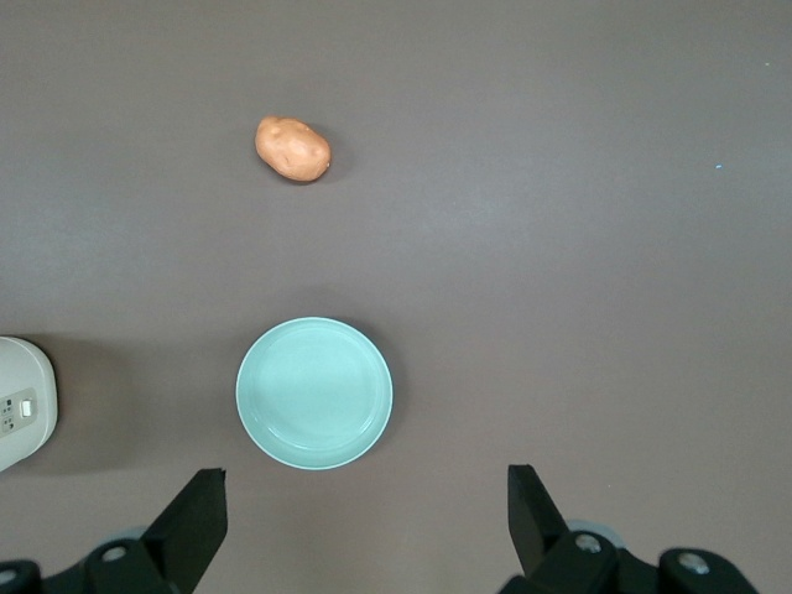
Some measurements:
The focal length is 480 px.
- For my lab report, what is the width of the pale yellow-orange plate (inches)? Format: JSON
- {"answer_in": null}
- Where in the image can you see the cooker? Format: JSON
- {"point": [25, 396]}
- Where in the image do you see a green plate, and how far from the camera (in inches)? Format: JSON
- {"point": [316, 391], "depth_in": 24.5}
